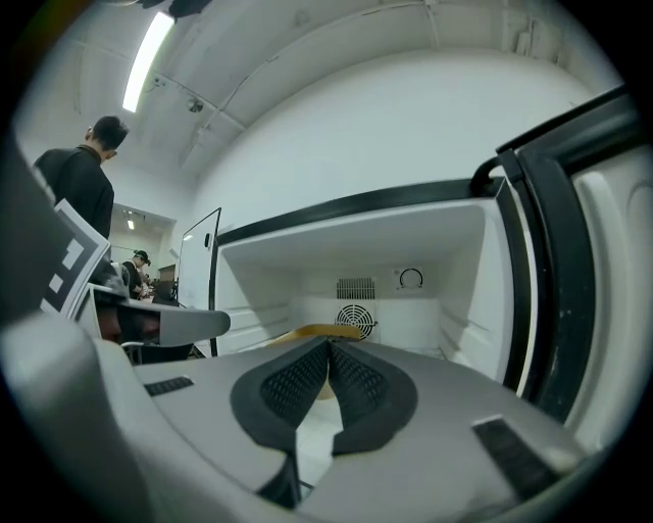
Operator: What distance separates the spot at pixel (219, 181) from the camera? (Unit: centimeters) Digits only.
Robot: 159.0
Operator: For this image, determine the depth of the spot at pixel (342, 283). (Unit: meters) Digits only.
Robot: 0.354
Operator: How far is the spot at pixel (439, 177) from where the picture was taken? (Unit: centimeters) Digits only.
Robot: 51.0
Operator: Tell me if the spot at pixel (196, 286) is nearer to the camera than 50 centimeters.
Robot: Nope.
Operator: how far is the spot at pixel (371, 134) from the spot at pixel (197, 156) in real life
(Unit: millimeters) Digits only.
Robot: 3005
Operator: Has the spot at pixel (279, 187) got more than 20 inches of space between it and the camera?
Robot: Yep.
